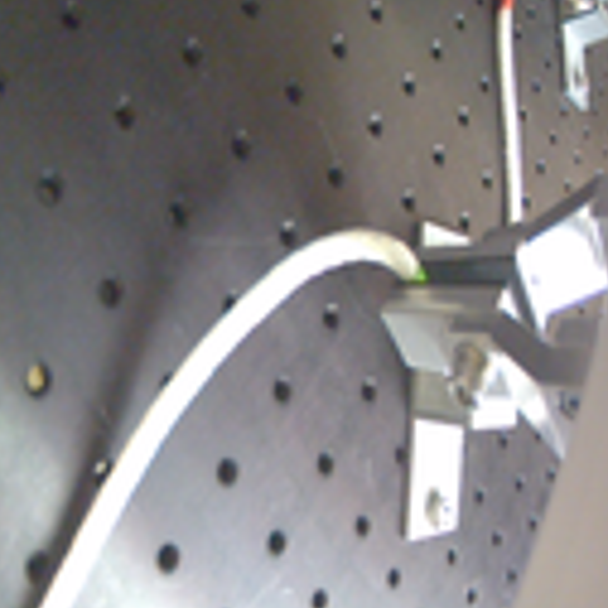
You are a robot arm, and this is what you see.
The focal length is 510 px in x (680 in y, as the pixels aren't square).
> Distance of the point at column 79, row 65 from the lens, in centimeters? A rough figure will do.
12 cm
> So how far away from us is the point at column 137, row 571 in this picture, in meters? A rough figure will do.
0.12 m
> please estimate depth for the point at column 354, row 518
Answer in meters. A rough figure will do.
0.16 m
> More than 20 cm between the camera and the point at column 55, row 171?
no
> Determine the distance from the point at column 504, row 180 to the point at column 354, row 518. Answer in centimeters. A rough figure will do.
14 cm
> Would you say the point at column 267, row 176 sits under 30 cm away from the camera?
yes
